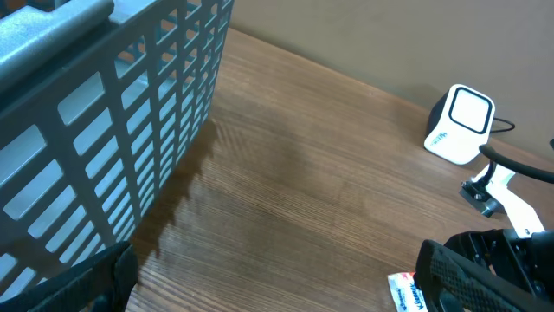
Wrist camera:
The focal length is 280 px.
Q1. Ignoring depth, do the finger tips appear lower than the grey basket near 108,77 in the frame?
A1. Yes.

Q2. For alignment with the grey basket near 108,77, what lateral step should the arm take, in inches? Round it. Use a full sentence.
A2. Lining my fingers up with the grey basket near 108,77 takes a sideways move of 3 in left.

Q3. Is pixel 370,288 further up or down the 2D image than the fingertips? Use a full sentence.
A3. Pixel 370,288 is further down in the 2D image.

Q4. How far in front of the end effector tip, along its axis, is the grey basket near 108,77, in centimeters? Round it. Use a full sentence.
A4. Only counting the approach direction, the grey basket near 108,77 is forward of the fingertip plane by 6 cm.

